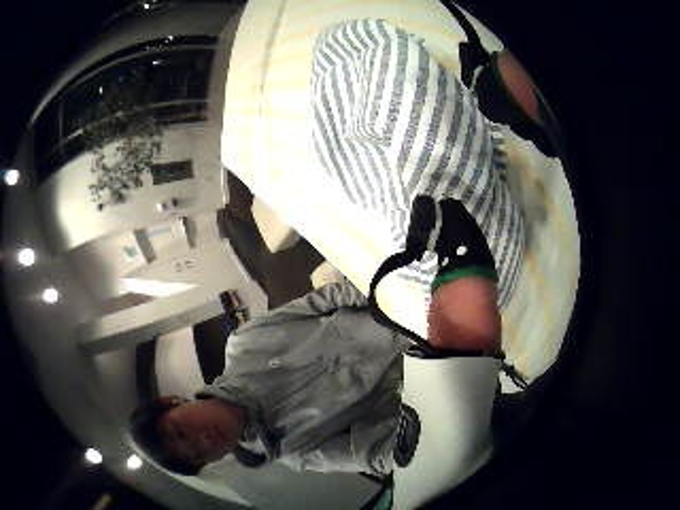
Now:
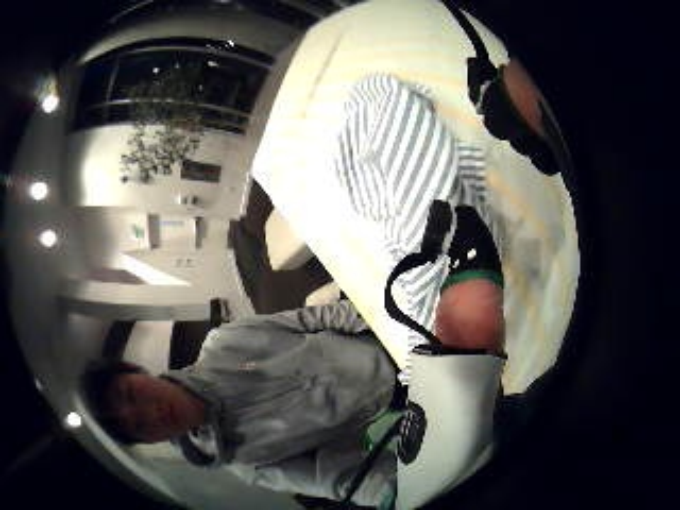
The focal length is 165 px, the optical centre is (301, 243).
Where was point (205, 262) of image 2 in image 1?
[203, 259]
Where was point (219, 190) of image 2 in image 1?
[197, 184]
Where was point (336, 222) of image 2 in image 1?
[329, 208]
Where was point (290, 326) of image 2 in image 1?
[302, 313]
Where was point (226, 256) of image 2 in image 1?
[222, 246]
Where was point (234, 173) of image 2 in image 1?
[207, 162]
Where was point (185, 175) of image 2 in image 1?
[158, 181]
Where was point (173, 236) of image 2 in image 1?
[165, 244]
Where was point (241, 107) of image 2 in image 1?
[195, 94]
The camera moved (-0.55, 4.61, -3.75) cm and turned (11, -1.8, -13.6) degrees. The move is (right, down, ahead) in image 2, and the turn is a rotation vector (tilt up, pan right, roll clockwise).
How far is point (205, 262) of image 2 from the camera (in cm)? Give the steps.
Same point in image 1: (203, 259)
Lens distortion: too large to triangulate
Depth by eye: about 314.0 cm
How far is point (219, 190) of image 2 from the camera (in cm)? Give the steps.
Same point in image 1: (197, 184)
Lens distortion: too large to triangulate
Depth by eye: about 272.5 cm
